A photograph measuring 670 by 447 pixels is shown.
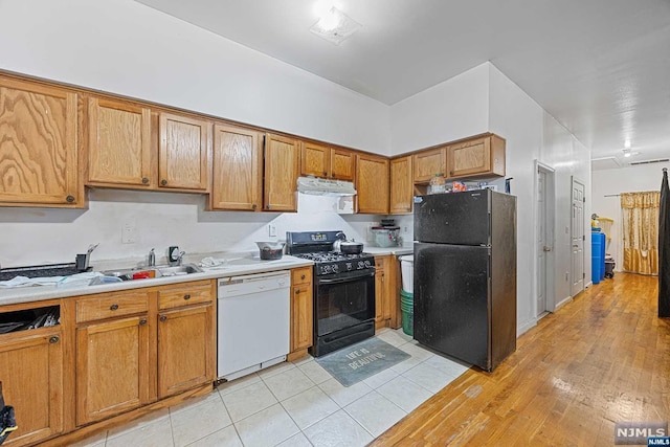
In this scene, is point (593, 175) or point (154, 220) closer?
point (154, 220)

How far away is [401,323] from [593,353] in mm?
1927

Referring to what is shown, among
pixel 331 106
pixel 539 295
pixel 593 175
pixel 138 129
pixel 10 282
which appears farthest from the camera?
pixel 593 175

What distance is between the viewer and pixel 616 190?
23.0 ft

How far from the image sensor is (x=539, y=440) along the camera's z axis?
66.7 inches

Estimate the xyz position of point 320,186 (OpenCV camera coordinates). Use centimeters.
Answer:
(-15, -40, 296)

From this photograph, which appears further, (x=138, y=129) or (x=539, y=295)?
(x=539, y=295)

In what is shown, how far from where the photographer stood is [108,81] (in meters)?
1.95

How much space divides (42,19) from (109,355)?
2198mm

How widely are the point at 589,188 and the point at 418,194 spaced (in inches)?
182

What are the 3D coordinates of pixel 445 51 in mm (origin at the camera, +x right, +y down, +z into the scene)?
(1047, -1627, 2572)

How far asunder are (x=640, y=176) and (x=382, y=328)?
8059 mm

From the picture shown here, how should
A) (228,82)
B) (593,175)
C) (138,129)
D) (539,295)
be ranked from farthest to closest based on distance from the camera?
(593,175), (539,295), (228,82), (138,129)

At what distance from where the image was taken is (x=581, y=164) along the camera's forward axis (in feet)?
16.8

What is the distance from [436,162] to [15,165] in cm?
360

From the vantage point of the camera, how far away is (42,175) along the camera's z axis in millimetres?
1765

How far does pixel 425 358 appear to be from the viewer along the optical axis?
268 cm

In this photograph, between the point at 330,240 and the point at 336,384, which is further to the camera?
the point at 330,240

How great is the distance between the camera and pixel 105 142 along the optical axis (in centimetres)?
196

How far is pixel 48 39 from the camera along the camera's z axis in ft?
5.79

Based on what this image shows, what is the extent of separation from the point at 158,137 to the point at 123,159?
0.30 m

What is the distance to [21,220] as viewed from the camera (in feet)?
6.26

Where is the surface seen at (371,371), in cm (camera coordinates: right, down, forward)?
(33, 133, 244)
